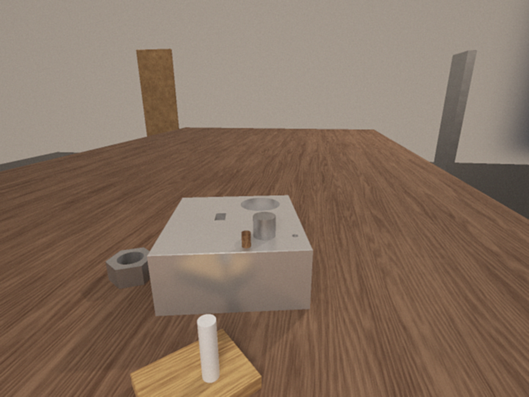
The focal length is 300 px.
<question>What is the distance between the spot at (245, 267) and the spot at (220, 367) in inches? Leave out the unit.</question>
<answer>2.8</answer>
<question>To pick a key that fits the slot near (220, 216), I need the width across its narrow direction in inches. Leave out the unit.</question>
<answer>0.4</answer>
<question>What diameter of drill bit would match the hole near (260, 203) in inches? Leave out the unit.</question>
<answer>1.7</answer>
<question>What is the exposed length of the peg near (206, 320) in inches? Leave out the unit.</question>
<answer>1.6</answer>
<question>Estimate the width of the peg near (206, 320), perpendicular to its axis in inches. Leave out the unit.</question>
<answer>0.4</answer>
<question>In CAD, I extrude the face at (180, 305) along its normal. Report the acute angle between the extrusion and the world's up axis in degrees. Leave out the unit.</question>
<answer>90</answer>
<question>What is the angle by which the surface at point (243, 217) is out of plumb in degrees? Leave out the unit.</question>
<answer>90</answer>
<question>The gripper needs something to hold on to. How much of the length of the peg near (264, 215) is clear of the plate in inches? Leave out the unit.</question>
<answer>0.7</answer>
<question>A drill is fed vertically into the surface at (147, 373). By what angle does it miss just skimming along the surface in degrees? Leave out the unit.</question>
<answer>90</answer>
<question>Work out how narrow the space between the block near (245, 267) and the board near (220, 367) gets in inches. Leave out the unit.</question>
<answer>1.1</answer>
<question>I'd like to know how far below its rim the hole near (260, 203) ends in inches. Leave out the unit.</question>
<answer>0.6</answer>
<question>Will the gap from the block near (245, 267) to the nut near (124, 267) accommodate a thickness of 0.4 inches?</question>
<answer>yes</answer>
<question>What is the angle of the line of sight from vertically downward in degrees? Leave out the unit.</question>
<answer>71</answer>
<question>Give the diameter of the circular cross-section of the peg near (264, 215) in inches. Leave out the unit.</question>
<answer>0.8</answer>
